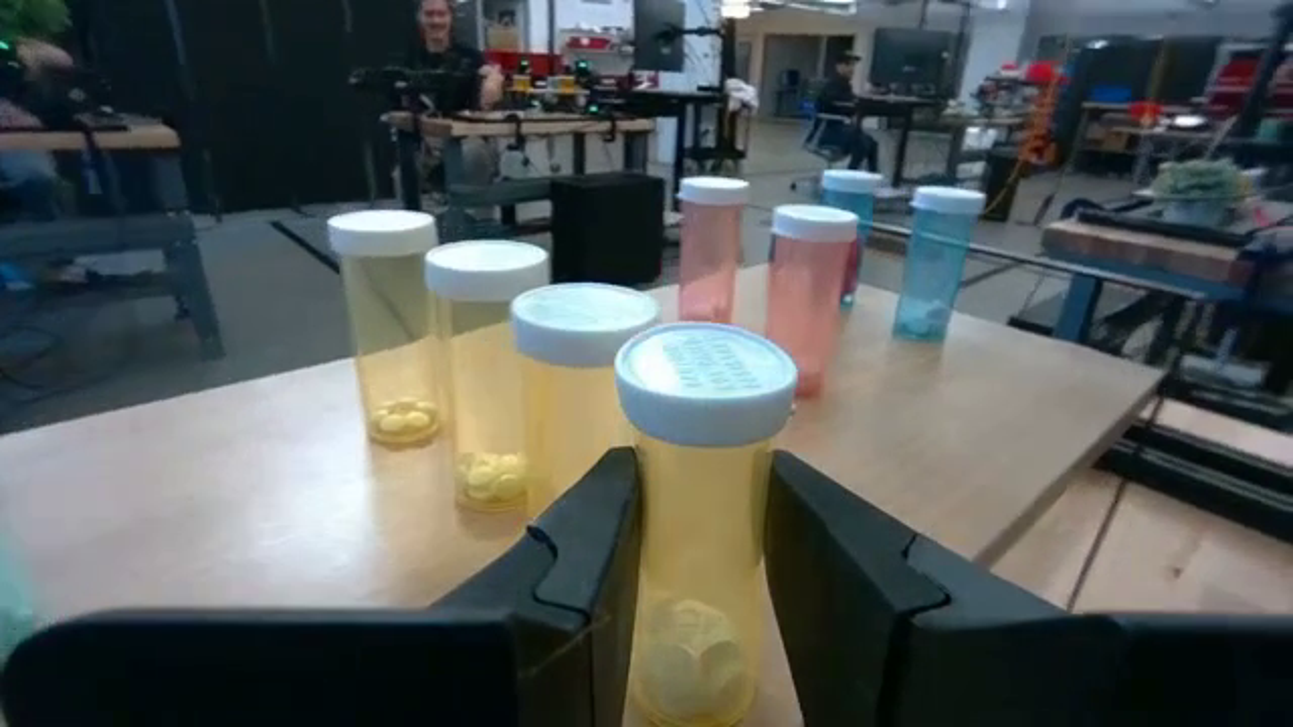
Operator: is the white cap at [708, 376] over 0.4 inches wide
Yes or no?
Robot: Yes.
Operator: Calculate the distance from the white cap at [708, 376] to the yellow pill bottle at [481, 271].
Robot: 2.5 inches.
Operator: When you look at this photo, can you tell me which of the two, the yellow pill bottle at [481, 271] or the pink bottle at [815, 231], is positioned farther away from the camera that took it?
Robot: The pink bottle.
